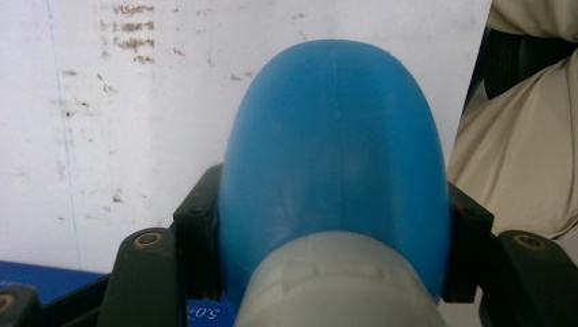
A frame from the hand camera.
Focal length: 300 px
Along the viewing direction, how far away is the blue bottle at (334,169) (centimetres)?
about 7.2 centimetres
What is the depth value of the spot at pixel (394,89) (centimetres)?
about 8.0 centimetres
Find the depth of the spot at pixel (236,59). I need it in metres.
about 0.209 metres
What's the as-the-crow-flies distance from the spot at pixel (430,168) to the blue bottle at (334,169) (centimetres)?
about 2.6 centimetres
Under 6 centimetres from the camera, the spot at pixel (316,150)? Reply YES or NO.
NO
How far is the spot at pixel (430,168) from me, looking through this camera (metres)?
about 0.077 metres
